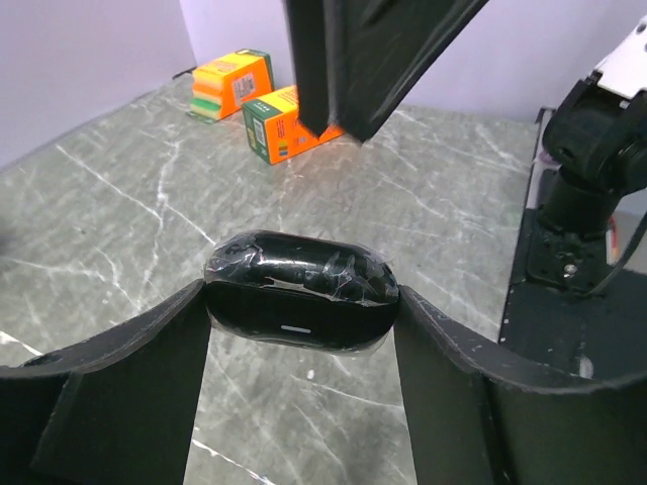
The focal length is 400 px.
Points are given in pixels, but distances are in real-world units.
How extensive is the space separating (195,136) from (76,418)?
0.63m

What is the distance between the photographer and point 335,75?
12.6 centimetres

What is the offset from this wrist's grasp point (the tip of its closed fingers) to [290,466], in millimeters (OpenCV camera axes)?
(-16, 139, 128)

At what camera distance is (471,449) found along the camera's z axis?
71 mm

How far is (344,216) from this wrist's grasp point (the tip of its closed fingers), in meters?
0.33

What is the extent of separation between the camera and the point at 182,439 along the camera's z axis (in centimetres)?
11.3

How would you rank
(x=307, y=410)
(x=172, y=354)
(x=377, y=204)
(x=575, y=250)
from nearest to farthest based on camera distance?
(x=172, y=354) → (x=307, y=410) → (x=575, y=250) → (x=377, y=204)

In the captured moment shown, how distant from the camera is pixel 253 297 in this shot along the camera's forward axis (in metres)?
0.13

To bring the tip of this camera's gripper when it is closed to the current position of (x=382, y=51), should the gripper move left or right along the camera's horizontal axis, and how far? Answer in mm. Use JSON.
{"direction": "right", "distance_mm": 25}

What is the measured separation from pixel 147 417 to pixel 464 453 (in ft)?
0.23

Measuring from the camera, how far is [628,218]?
44.0 centimetres

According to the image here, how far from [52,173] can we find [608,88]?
690 millimetres

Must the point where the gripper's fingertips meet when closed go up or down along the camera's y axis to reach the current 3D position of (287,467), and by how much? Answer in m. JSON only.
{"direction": "down", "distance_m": 0.139}

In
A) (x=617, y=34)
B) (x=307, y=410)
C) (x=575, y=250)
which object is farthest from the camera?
(x=617, y=34)

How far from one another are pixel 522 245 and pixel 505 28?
14.33 inches

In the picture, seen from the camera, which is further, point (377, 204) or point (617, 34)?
point (617, 34)

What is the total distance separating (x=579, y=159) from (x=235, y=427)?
1.198 ft

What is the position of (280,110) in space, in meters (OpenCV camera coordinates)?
(-0.055, -0.179, 0.526)

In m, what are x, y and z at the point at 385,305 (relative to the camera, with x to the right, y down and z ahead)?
(0.020, 0.019, 0.127)

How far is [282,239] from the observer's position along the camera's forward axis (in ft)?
0.43

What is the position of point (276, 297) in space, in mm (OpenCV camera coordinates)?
(-14, 17, 125)

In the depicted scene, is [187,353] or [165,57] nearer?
[187,353]

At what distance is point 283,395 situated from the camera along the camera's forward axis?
316 mm

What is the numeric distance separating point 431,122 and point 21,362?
60.2cm

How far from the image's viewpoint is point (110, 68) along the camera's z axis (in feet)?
2.38

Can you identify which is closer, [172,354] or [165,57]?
[172,354]

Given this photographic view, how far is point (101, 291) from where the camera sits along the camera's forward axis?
0.41m
